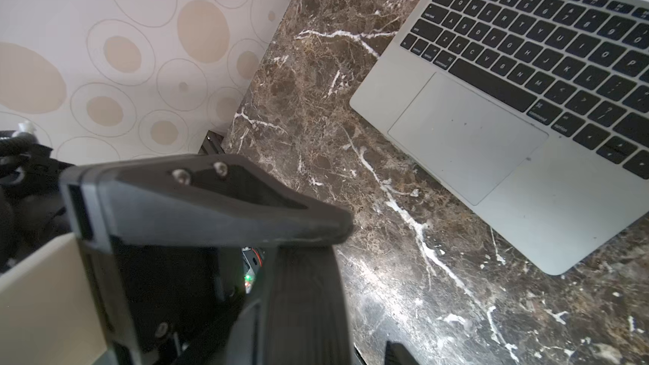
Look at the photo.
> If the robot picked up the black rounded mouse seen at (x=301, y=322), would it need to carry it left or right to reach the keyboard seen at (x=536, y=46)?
right
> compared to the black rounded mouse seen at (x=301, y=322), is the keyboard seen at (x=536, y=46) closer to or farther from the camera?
farther
